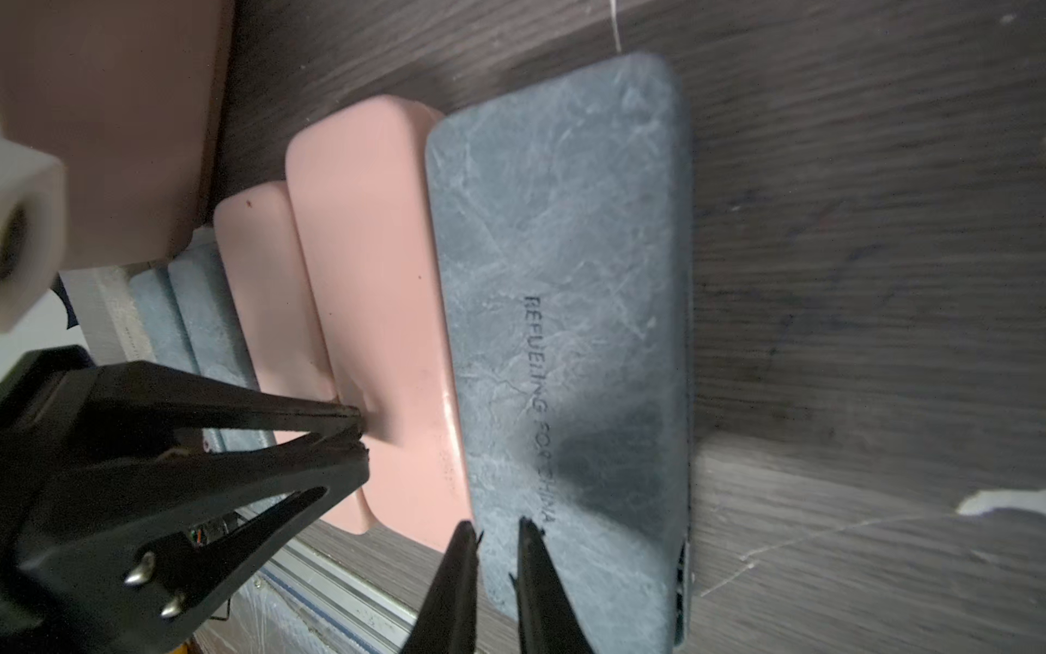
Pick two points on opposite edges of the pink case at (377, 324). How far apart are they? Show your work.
Real size ≈ 15.9 cm
Edges: (360, 102), (393, 529)
Apparent size = √((393 − 360)² + (529 − 102)²) = 428 px
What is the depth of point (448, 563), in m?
0.08
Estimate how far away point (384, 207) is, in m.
0.12
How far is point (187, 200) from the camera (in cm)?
20.0
